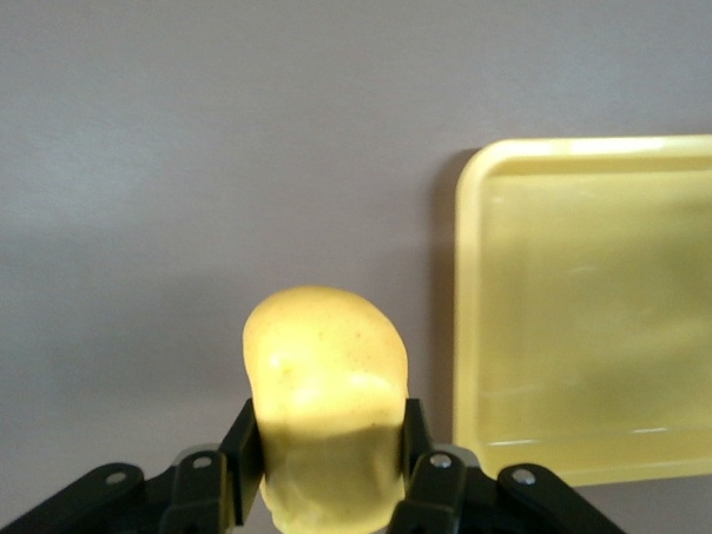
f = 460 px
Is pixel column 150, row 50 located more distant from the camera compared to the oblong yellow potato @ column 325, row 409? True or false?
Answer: True.
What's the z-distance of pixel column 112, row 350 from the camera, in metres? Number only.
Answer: 0.33
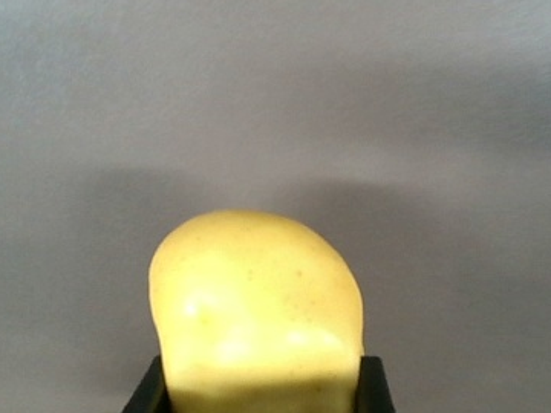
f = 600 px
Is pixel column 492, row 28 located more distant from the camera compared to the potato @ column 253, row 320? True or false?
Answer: True.
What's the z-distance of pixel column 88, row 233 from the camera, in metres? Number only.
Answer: 0.22
